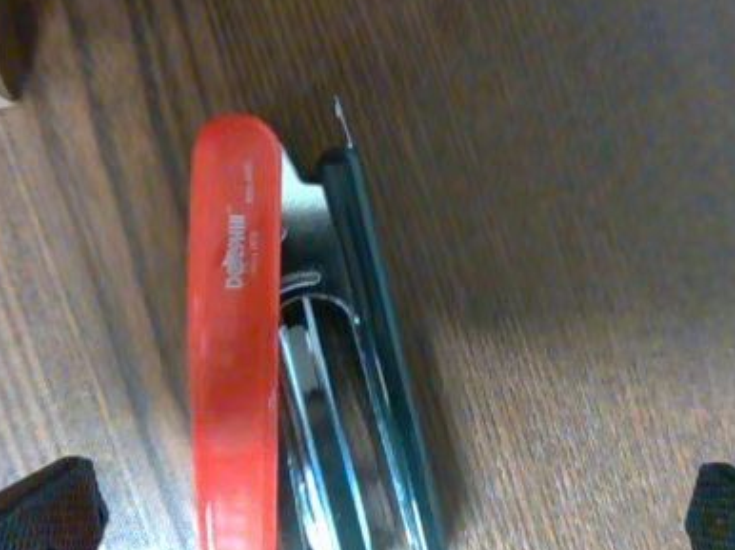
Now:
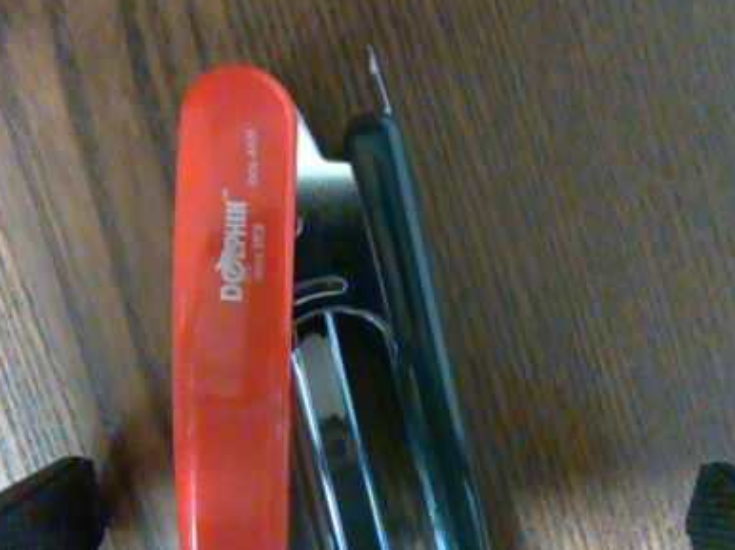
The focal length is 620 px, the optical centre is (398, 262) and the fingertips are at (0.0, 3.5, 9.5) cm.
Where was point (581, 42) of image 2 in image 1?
[502, 88]
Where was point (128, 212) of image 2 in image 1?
[146, 222]
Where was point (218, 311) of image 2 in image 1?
[223, 297]
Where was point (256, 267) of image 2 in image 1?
[252, 263]
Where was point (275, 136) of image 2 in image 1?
[265, 166]
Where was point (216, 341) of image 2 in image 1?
[222, 319]
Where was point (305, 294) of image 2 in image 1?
[288, 284]
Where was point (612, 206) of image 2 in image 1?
[527, 216]
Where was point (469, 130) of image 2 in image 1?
[414, 157]
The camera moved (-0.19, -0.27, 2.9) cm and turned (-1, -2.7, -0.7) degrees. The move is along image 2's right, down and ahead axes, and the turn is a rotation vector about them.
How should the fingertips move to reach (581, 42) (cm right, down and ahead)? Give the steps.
In image 1: (502, 88)
Lens distortion: small
Without the rotation = (502, 88) rotated by (1, 2.7, 0.7) degrees = (535, 76)
Disparity in x = 535 - 581 = -46 px
Pixels from centre = 535 - 398 = 137 px
Depth = (focal length * move right - pixels from centre * move ahead) / disparity = (620 * (-0.19) - 137 * 2.9) / (-46) = (-117.8 - 397.3) / (-46) = -515.1 / (-46) = 11.2 cm
Right of the camera = (x - centre x) * depth / focal length = (581 - 398) * 11.2 / 620 = 3.3 cm
Down from the camera = (y - centre y) * depth / focal length = (42 - 262) * 11.2 / 620 = -4.0 cm
From the fingertips = (right, down, depth) - fingertips = (3.3, -4.0, 11.2) - (0.0, 3.5, 9.5) = (3.3, -7.5, 1.7) cm
Is that point where the fingertips would close? no
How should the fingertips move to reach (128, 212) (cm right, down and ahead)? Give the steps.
In image 1: (146, 222)
Lens distortion: small
Without the rotation = (146, 222) rotated by (1, 2.7, 0.7) degrees = (180, 209)
Disparity in x = 180 - 128 = 52 px
Pixels from centre = 180 - 398 = -218 px
Depth = (focal length * move right - pixels from centre * move ahead) / disparity = (620 * (-0.19) - (-218) * 2.9) / 52 = (-117.8 - (-632.2)) / 52 = 514.4 / 52 = 9.9 cm
Right of the camera = (x - centre x) * depth / focal length = (128 - 398) * 9.9 / 620 = -4.3 cm
Down from the camera = (y - centre y) * depth / focal length = (212 - 262) * 9.9 / 620 = -0.8 cm
From the fingertips = (right, down, depth) - fingertips = (-4.3, -0.8, 9.9) - (0.0, 3.5, 9.5) = (-4.3, -4.3, 0.4) cm
Is that point where the fingertips would close? no
